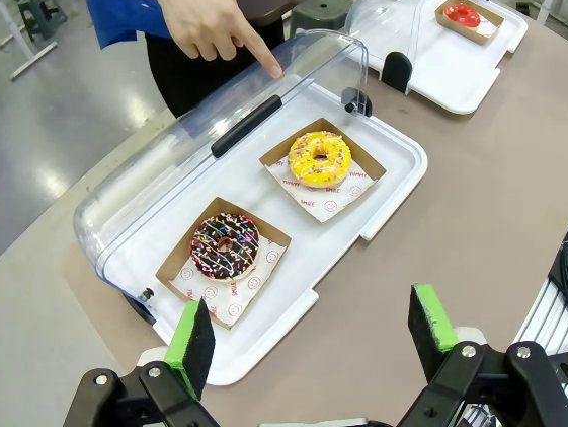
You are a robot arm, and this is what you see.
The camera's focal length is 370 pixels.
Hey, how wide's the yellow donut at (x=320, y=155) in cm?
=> 9.0 cm
